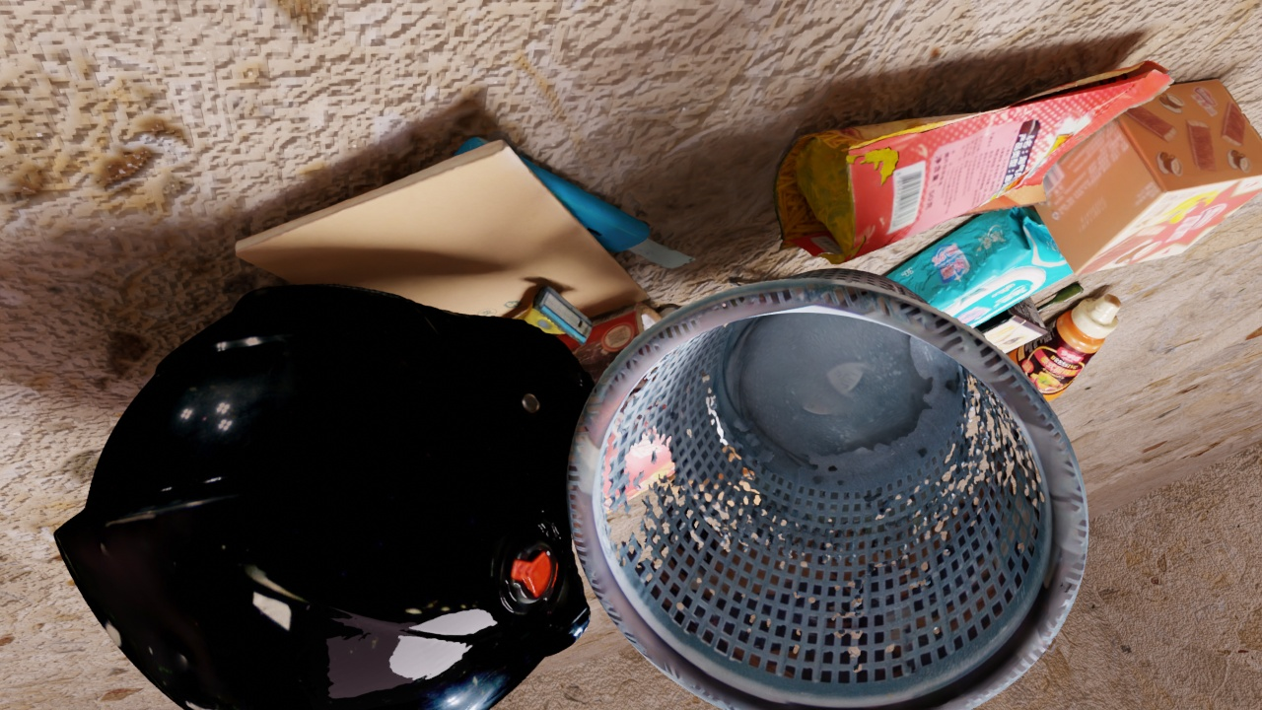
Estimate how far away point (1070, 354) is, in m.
0.896
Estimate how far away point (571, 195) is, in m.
0.494
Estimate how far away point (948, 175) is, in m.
0.492
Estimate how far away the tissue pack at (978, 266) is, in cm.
69.4
